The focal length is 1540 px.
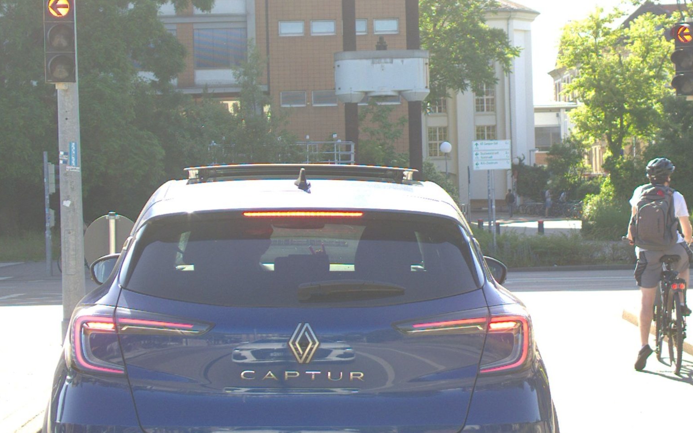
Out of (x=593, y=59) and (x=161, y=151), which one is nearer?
(x=161, y=151)

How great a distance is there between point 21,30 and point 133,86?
436 centimetres

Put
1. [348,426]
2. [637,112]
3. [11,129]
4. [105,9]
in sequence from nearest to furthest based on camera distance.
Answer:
[348,426] < [11,129] < [105,9] < [637,112]

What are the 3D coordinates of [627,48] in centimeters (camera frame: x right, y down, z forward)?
(1433, -850, 7856)

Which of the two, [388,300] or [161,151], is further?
[161,151]

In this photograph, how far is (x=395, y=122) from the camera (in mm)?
68861

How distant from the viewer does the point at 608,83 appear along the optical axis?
75.8 metres

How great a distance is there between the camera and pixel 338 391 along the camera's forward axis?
192 inches

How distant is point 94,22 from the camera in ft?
178

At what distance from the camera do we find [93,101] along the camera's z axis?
5237cm

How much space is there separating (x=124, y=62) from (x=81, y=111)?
101 inches

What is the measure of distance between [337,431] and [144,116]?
161ft

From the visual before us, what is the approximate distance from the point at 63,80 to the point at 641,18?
28219mm

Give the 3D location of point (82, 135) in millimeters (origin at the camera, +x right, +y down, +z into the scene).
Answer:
(-9078, -2771, 53234)

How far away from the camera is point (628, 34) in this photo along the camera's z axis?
70600mm

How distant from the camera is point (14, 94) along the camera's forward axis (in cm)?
5237

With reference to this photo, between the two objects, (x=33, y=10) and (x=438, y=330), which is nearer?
(x=438, y=330)

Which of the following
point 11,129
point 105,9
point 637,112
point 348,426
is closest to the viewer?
point 348,426

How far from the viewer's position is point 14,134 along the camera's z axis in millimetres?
50564

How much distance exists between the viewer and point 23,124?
51.0m

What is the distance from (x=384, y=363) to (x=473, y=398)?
32 cm

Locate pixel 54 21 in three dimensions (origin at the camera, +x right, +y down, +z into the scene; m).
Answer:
(-9.76, -6.49, 51.75)

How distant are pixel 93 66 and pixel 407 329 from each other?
4955 centimetres
